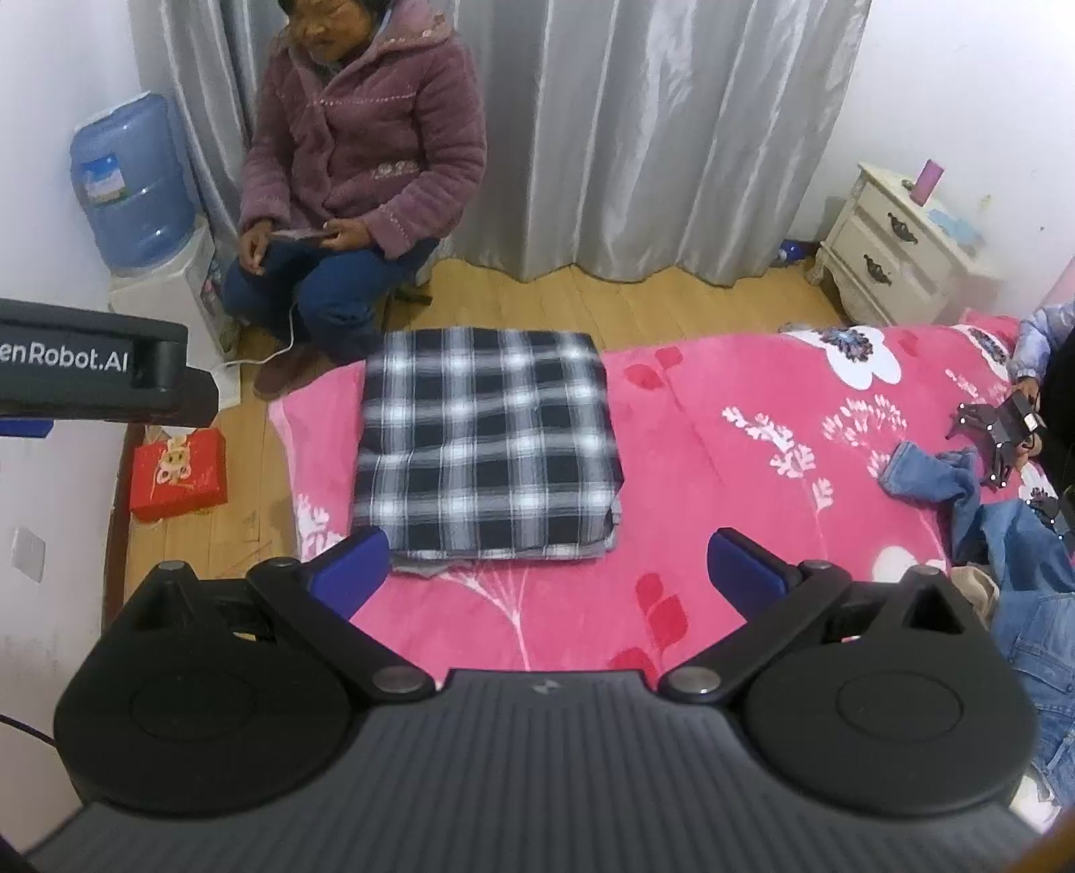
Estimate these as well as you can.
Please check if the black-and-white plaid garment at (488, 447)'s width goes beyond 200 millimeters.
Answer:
Yes
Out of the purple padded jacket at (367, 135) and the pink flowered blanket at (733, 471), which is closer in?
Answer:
The pink flowered blanket
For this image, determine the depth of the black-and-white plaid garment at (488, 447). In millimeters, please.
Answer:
470 millimeters
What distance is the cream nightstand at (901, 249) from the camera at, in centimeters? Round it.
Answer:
123 centimeters
